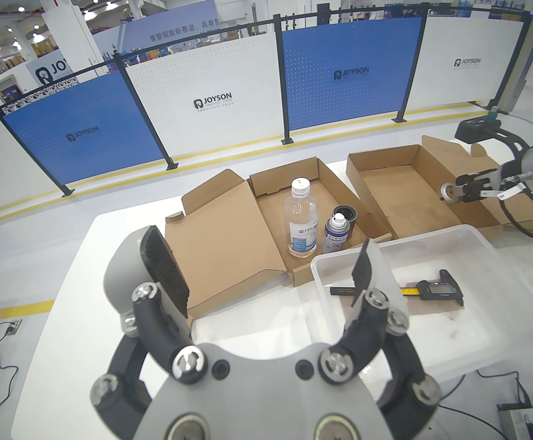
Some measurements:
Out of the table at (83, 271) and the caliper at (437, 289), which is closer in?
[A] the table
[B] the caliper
B

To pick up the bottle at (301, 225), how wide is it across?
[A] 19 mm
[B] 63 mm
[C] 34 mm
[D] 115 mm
B

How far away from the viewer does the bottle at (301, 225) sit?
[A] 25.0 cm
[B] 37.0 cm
B

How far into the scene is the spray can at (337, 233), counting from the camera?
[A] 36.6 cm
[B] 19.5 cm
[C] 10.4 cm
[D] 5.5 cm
A

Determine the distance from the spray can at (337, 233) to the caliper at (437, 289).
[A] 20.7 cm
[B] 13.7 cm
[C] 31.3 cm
A

